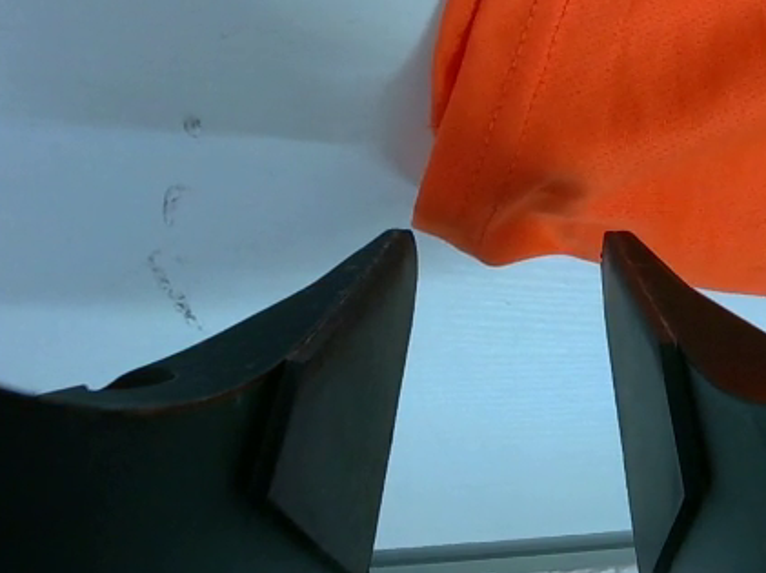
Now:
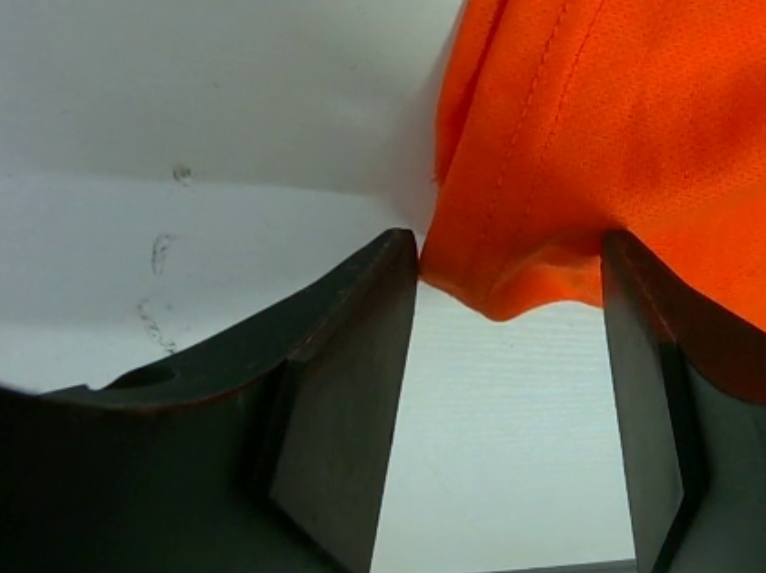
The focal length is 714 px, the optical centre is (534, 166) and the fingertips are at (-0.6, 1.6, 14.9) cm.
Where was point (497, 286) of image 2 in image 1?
[490, 229]
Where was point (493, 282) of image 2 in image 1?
[487, 225]
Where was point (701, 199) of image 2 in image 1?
[684, 147]
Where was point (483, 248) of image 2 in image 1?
[475, 193]
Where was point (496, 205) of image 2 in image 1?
[487, 152]
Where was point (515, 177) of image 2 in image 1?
[506, 125]
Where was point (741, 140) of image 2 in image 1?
[721, 88]
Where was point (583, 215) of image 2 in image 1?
[571, 162]
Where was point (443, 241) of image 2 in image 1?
[437, 188]
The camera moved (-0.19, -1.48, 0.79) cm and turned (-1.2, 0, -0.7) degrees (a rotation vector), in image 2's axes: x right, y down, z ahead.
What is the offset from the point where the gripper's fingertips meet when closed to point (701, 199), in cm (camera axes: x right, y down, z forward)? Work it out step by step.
Same point in image 1: (684, 147)
Lens distortion: small
With the camera's turn undone = (684, 147) rotated by (1.2, 0, 0.7) degrees = (684, 134)
Disparity in y = 134 - 199 = -65 px
Pixels from centre = 134 - 166 = -32 px
Depth = (focal length * move down - pixels from centre * move ahead) / disparity = (714 * (-1.48) - (-32) * 0.79) / (-65) = (-1056.72 - (-25.28)) / (-65) = -1031.44 / (-65) = 15.9 cm
Right of the camera = (x - centre x) * depth / focal length = (701 - 534) * 15.9 / 714 = 3.7 cm
Down from the camera = (y - centre y) * depth / focal length = (199 - 166) * 15.9 / 714 = 0.7 cm
From the fingertips = (right, down, depth) - fingertips = (3.7, 0.7, 15.9) - (-0.6, 1.6, 14.9) = (4.3, -0.9, 1.0) cm
Would the fingertips close on that exact spot? maybe
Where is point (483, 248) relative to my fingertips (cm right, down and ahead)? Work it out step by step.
Same point in image 1: (475, 193)
Lens distortion: small
With the camera's turn undone = (475, 193) rotated by (1.2, 0, 0.7) degrees = (475, 177)
Disparity in y = 177 - 248 = -71 px
Pixels from centre = 177 - 166 = 11 px
Depth = (focal length * move down - pixels from centre * move ahead) / disparity = (714 * (-1.48) - 11 * 0.79) / (-71) = (-1056.72 - 8.69) / (-71) = -1065.41 / (-71) = 15.0 cm
Right of the camera = (x - centre x) * depth / focal length = (483 - 534) * 15.0 / 714 = -1.1 cm
Down from the camera = (y - centre y) * depth / focal length = (248 - 166) * 15.0 / 714 = 1.7 cm
From the fingertips = (right, down, depth) - fingertips = (-1.1, 1.7, 15.0) - (-0.6, 1.6, 14.9) = (-0.5, 0.1, 0.1) cm
Would the fingertips close on that exact spot? yes
